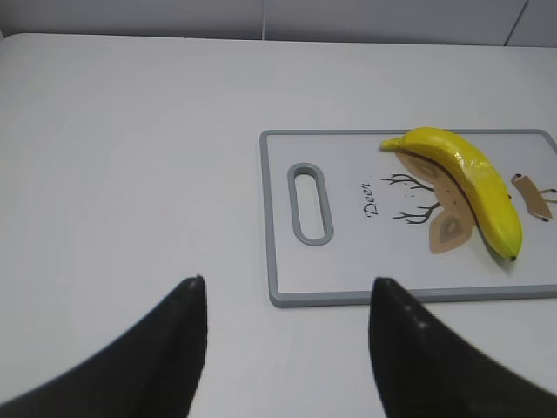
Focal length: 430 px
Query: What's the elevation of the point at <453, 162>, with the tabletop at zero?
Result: 2.6 centimeters.
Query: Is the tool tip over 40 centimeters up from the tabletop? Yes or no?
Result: No.
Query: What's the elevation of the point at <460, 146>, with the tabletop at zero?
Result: 3.5 centimeters.
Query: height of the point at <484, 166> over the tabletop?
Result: 3.5 centimeters.
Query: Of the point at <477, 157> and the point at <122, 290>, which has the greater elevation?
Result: The point at <477, 157>.
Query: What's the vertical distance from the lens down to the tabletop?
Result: 34.4 centimeters.
